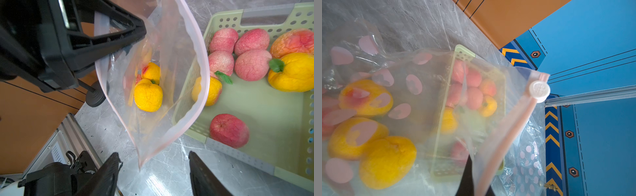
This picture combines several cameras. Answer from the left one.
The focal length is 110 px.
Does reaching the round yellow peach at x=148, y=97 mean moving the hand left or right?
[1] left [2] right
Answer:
[1] left
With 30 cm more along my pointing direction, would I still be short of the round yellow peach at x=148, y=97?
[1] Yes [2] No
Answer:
[2] No
